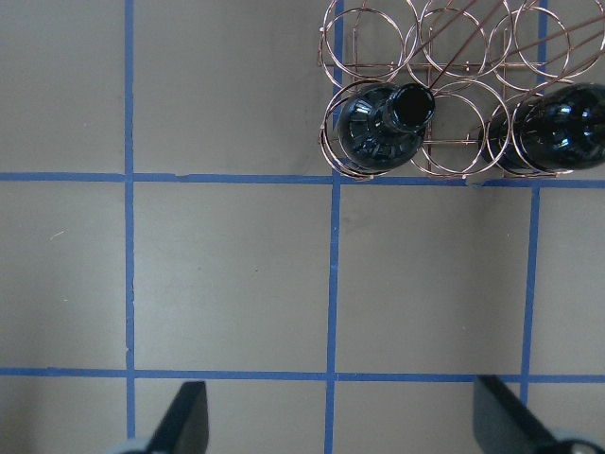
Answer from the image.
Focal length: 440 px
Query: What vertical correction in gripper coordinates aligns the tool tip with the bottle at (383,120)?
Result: Up: 4.6 inches
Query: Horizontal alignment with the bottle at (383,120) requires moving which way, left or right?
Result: Right
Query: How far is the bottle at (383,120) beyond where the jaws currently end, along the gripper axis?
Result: 5.7 inches
